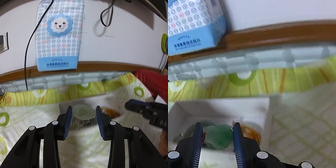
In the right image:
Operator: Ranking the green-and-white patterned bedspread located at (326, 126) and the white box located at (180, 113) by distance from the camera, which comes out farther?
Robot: white box
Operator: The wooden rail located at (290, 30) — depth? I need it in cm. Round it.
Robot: 28
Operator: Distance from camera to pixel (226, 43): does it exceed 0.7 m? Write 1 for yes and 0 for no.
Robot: 0
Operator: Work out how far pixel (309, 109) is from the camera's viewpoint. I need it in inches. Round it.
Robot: 9
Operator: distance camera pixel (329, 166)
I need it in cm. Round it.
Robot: 15
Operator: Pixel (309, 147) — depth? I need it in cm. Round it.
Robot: 18
